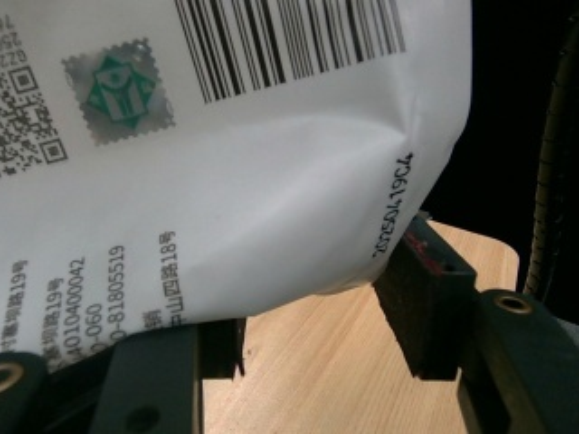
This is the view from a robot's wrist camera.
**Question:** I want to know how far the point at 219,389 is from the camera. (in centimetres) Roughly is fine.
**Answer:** ~21 centimetres

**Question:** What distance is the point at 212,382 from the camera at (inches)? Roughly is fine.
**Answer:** ~9 inches

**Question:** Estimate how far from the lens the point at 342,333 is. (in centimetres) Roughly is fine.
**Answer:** ~25 centimetres

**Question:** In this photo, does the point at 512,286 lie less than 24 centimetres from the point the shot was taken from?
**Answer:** No

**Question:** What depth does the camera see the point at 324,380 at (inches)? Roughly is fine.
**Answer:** ~9 inches

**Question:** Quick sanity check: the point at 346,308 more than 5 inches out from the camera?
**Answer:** Yes

